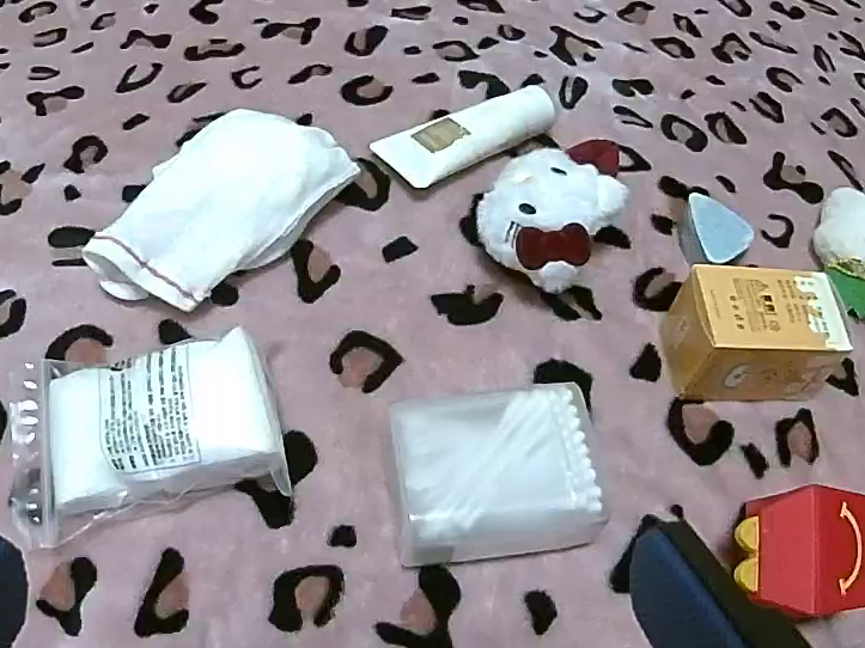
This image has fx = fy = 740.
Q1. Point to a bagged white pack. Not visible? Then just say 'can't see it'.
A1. (x=147, y=427)

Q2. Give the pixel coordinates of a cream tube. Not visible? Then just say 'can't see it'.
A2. (x=464, y=133)

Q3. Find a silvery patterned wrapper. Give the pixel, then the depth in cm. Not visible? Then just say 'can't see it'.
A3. can't see it

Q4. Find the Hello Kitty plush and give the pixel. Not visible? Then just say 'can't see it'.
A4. (x=552, y=216)

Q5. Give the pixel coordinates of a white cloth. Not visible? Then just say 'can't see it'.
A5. (x=221, y=207)

